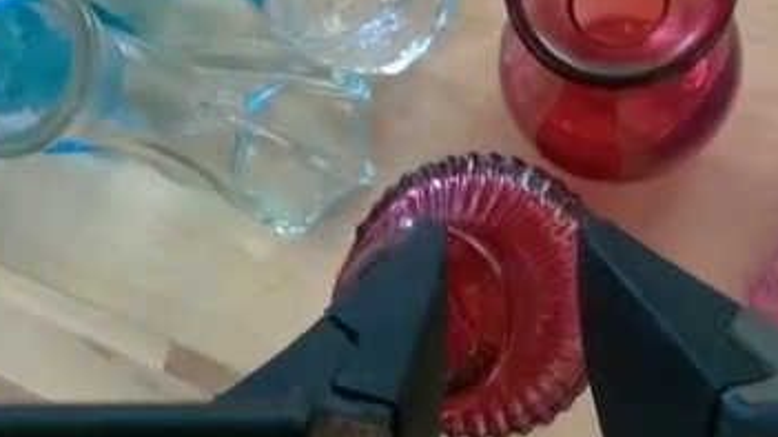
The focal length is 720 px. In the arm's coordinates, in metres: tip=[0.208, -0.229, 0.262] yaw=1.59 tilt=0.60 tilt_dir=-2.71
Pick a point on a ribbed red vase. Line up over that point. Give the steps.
Ribbed red vase: at (475, 293)
Going straight down, the gripper lands at: (513, 250)
Offset right in the image: about -0.005 m
Offset up in the image: about -0.006 m
Image right, in the arm's axes = (cos(yaw), sin(yaw)) = (cos(1.59), sin(1.59)) = (-0.019, 1.000)
Image up, in the arm's axes = (-sin(yaw), cos(yaw)) = (-1.000, -0.019)
Move = offset right * image right + offset up * image up = -0.005 * (-0.019, 1.000) + (-0.006) * (-1.000, -0.019) = (0.006, -0.005) m
New position = tip + move = (0.208, -0.229) + (0.006, -0.005) = (0.214, -0.234) m
Length of the move = sqrt(0.006^2 + (-0.005)^2) = 0.008 m
Already lined up (within 0.02 m)? 0.008 < 0.02, so yes
